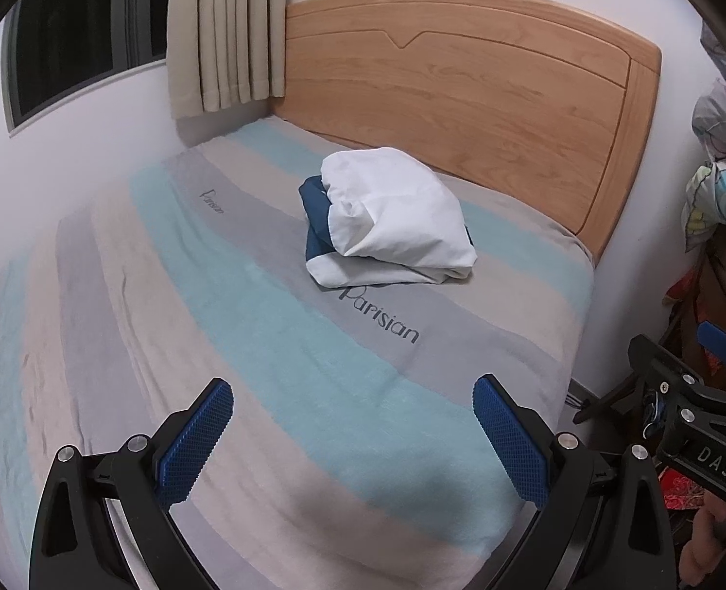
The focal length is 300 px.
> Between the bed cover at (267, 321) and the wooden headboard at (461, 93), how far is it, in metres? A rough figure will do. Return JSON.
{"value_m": 0.72}
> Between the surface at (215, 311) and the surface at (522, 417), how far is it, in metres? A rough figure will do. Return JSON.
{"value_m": 0.46}
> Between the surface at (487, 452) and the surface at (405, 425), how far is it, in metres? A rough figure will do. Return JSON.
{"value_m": 0.11}
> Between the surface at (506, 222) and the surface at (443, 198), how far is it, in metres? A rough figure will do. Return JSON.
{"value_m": 0.23}
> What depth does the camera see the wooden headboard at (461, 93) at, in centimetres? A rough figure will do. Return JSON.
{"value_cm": 61}
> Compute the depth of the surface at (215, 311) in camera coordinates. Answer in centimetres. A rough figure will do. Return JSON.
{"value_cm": 44}
